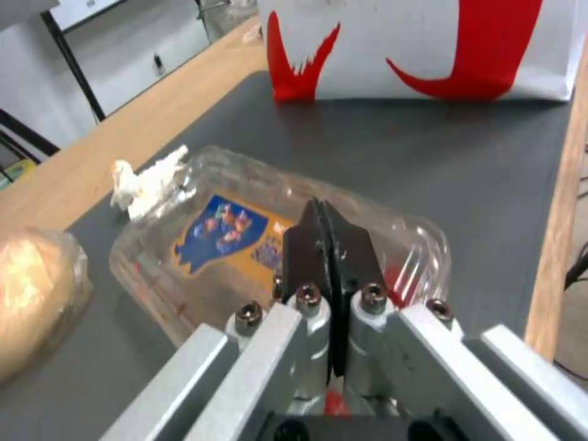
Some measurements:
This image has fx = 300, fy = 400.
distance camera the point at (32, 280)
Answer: Somewhere near 0.201 m.
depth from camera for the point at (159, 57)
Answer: 2.790 m or so.
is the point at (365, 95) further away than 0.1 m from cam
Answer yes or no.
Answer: Yes
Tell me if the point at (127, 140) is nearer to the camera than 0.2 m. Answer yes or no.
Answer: No
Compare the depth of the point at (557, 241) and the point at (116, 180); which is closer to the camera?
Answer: That's the point at (557, 241).
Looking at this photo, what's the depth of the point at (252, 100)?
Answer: Its depth is about 0.402 m.
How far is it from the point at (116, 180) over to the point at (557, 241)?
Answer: Around 0.331 m, point to point.
